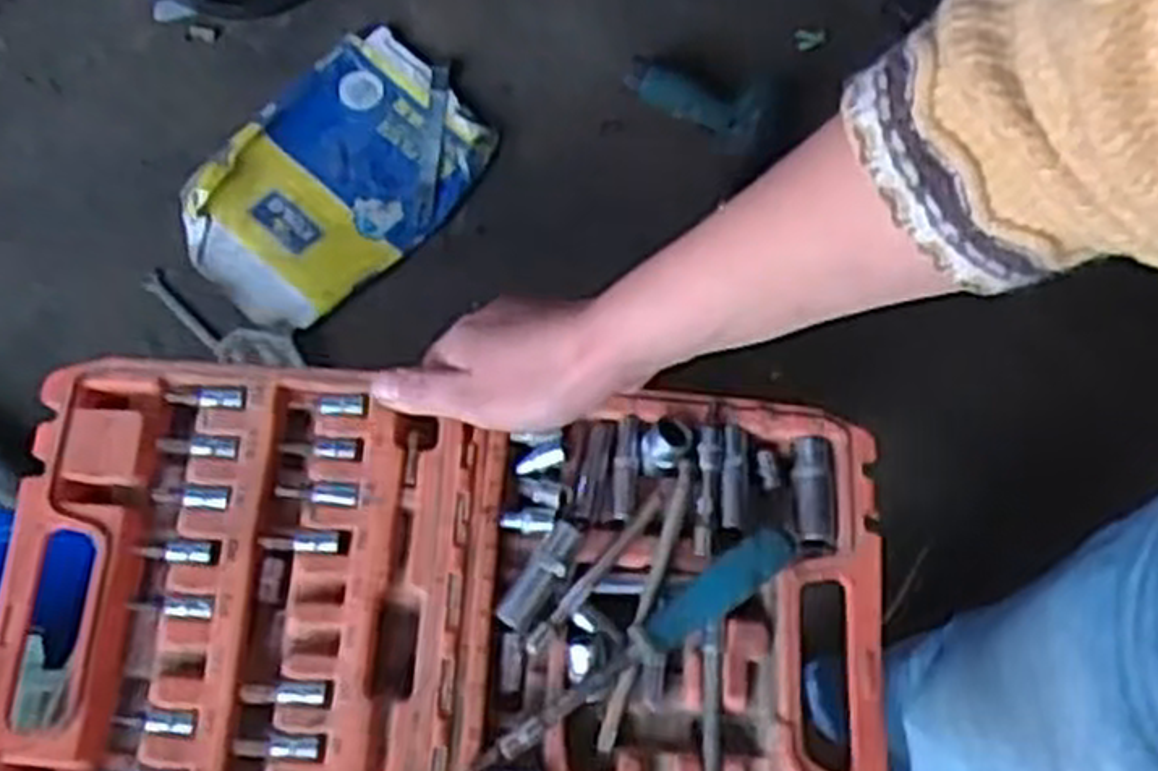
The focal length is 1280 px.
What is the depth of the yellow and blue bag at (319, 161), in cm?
141.4
